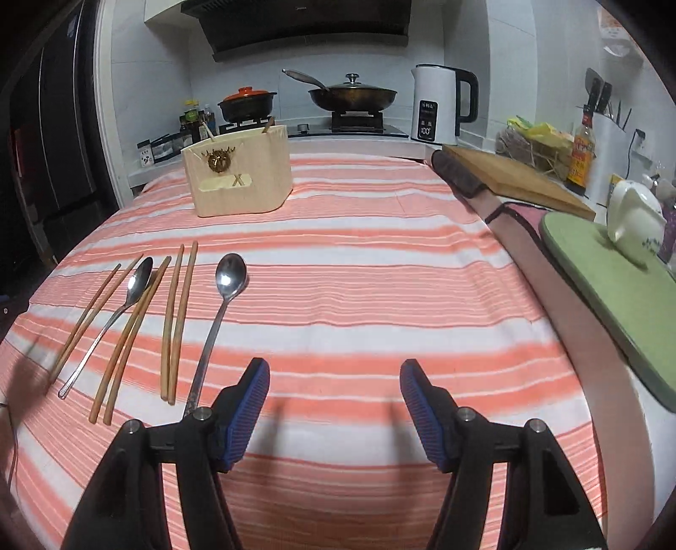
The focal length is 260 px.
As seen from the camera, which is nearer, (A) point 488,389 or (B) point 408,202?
(A) point 488,389

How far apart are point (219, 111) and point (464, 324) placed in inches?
56.27

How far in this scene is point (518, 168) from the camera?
0.375 meters

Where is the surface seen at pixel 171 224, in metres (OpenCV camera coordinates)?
(-0.285, -0.120, 0.382)

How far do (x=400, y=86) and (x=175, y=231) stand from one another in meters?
1.159

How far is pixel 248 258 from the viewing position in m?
0.284

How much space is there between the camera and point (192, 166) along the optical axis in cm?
33.1

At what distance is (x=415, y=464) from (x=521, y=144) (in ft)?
2.575

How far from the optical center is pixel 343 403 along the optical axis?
6.10 inches

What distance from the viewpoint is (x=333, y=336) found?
19.7 cm

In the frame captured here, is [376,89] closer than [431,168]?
No

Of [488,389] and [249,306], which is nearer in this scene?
[488,389]

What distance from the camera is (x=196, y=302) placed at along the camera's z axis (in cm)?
23.1

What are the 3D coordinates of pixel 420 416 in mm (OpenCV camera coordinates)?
(33, 48, 88)

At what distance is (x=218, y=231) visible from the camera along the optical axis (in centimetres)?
34.4

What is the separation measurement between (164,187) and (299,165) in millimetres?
410

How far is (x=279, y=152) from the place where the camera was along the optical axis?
0.359 meters

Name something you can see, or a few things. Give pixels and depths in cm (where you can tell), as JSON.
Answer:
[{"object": "green mat", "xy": [612, 271]}, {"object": "white teapot", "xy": [633, 218]}, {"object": "wooden cutting board", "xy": [519, 178], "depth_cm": 30.5}]
